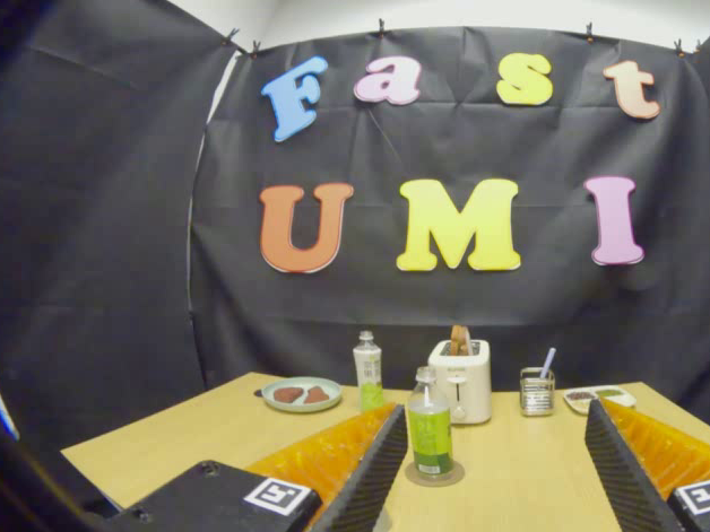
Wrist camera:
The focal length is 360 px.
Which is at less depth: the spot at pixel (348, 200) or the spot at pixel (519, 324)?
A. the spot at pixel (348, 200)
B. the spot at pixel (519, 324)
B.
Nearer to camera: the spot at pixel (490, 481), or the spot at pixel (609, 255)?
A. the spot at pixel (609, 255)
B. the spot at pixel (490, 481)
B.
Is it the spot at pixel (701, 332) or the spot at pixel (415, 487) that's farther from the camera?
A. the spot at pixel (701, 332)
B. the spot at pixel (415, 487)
A.
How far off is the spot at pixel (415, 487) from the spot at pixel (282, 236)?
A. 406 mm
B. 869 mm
B.
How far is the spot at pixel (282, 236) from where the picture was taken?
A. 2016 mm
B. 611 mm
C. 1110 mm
C.
